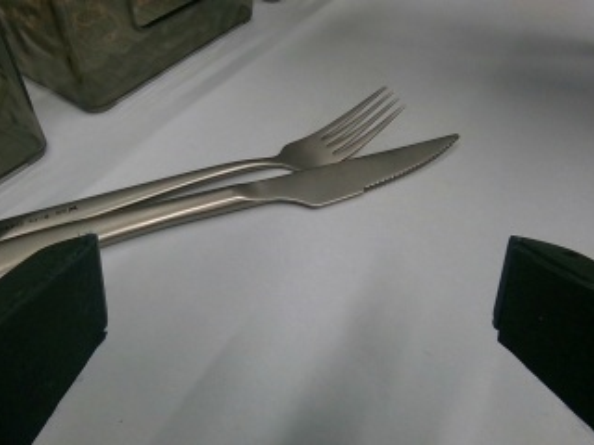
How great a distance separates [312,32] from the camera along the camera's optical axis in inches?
11.24

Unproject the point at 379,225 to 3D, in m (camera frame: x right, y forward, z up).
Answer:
(0.036, 0.179, -0.001)

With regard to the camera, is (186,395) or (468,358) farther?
(468,358)

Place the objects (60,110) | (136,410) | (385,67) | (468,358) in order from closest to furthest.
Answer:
(136,410)
(468,358)
(60,110)
(385,67)

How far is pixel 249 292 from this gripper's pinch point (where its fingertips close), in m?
0.045

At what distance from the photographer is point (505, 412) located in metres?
0.136

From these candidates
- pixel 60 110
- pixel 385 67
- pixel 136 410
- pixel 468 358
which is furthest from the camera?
pixel 385 67

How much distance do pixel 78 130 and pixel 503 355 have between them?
0.682 feet

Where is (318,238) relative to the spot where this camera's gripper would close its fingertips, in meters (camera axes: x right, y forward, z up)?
(0.008, 0.057, 0.000)

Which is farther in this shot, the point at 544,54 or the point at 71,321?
the point at 544,54

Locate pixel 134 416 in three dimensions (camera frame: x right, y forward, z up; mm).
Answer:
(-49, 116, -58)

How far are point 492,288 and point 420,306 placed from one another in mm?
34

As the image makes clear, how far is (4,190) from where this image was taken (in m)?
0.161

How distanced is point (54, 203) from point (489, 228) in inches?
7.49

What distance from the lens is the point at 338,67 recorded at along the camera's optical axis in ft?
0.848

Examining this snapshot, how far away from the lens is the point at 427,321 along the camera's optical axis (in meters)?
0.153

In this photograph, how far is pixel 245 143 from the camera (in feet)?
0.658

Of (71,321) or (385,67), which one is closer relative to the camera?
(71,321)

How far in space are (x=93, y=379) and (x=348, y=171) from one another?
136mm

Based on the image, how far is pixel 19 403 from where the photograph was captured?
0.186 ft

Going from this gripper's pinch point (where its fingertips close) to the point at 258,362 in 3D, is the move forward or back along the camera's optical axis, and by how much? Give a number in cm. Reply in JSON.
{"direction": "forward", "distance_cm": 2.0}

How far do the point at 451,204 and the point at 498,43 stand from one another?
7.35 inches

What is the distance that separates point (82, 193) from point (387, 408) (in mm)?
145

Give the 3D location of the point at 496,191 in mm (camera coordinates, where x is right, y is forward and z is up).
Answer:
(97, 204, 15)

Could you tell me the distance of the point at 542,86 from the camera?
0.278m

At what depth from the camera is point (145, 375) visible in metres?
0.124

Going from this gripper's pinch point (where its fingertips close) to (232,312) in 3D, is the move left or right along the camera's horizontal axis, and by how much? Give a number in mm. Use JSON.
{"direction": "left", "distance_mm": 24}
